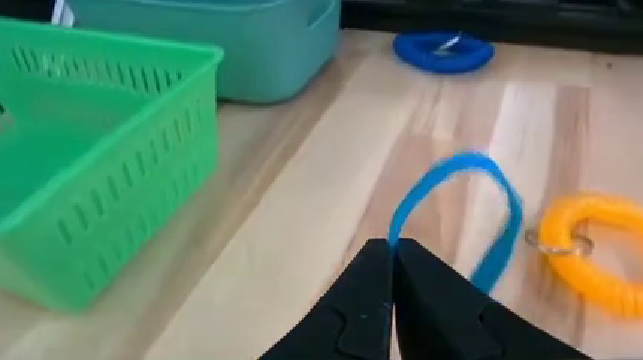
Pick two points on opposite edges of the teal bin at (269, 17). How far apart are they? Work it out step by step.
Actual span ≈ 14.5 cm
Opposite edges: (73, 13), (338, 27)
Span in the image = √((338 − 73)² + (27 − 13)²) = 265 px
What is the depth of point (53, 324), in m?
0.166
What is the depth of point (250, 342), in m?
0.157
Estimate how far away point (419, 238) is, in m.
0.187
